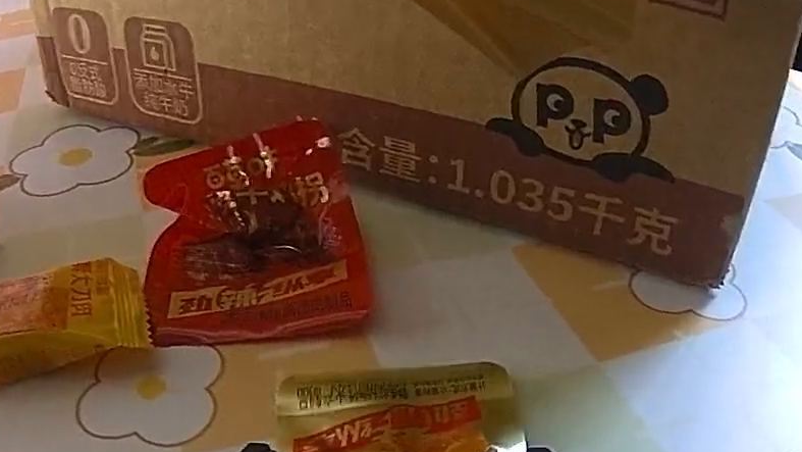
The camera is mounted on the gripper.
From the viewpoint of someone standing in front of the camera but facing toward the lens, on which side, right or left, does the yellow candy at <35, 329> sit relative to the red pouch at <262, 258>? right
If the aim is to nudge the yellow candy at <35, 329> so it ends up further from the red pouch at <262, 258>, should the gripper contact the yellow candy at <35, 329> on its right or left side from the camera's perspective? right
